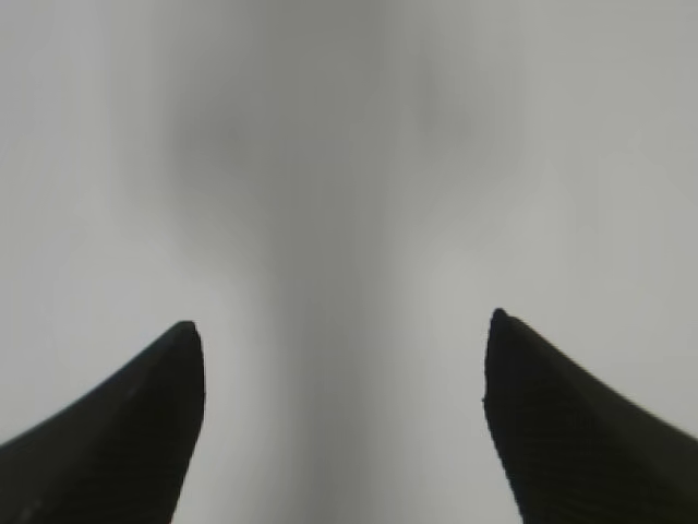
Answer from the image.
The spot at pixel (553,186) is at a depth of 211 millimetres.
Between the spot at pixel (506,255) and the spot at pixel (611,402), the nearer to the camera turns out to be the spot at pixel (611,402).
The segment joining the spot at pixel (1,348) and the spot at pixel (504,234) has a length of 189 millimetres.
